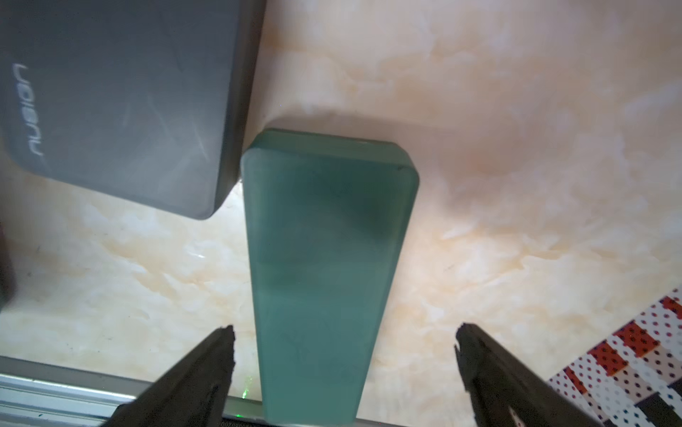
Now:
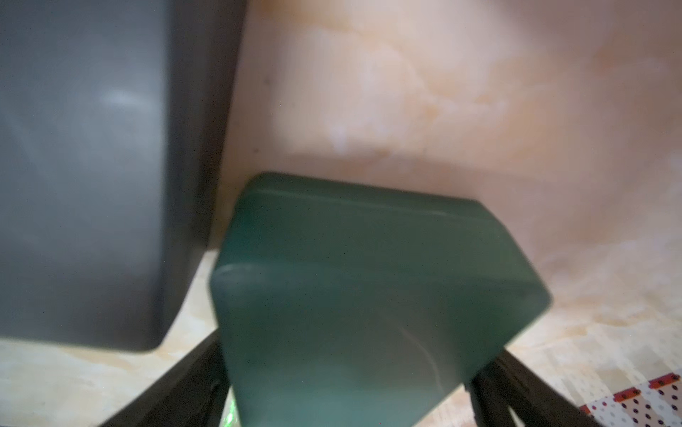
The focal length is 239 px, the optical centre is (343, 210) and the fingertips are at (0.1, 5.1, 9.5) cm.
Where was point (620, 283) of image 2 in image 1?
[525, 212]
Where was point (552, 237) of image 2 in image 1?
[454, 169]
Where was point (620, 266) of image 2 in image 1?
[518, 195]
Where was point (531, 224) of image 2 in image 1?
[436, 160]
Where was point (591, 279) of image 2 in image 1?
[501, 208]
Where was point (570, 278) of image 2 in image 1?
[482, 205]
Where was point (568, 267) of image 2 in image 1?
[477, 196]
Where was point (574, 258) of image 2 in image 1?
[478, 188]
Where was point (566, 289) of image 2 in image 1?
[485, 217]
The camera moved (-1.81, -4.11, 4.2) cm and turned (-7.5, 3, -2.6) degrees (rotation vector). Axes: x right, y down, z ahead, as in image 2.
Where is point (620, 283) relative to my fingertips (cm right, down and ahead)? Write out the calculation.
Match in image 1: (525, 212)
Lens distortion: small
With the camera's turn undone = (525, 212) rotated by (7.5, -3, 2.6) degrees = (507, 189)
Parallax in x = 507 - 620 = -113 px
Pixels from centre = 507 - 343 = 164 px
Depth = (focal length * move right - pixels from centre * move ahead) / parallax = (239 * (-1.81) - 164 * 4.2) / (-113) = (-432.59 - 688.8) / (-113) = -1121.39 / (-113) = 9.9 cm
Right of the camera = (x - centre x) * depth / focal length = (620 - 343) * 9.9 / 239 = 11.5 cm
Down from the camera = (y - centre y) * depth / focal length = (283 - 210) * 9.9 / 239 = 3.0 cm
From the fingertips = (right, down, depth) - fingertips = (11.5, 3.0, 9.9) - (0.1, 5.1, 9.5) = (11.4, -2.1, 0.4) cm
Is that point where the fingertips would close? no
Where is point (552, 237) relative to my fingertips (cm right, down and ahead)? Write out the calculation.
Match in image 1: (454, 169)
Lens distortion: small
With the camera's turn undone = (454, 169) rotated by (7.5, -3, 2.6) degrees = (445, 142)
Parallax in x = 445 - 552 = -107 px
Pixels from centre = 445 - 343 = 102 px
Depth = (focal length * move right - pixels from centre * move ahead) / parallax = (239 * (-1.81) - 102 * 4.2) / (-107) = (-432.59 - 428.4) / (-107) = -860.99 / (-107) = 8.0 cm
Right of the camera = (x - centre x) * depth / focal length = (552 - 343) * 8.0 / 239 = 7.0 cm
Down from the camera = (y - centre y) * depth / focal length = (237 - 210) * 8.0 / 239 = 0.9 cm
From the fingertips = (right, down, depth) - fingertips = (7.0, 0.9, 8.0) - (0.1, 5.1, 9.5) = (6.9, -4.2, -1.5) cm
Is that point where the fingertips would close? no
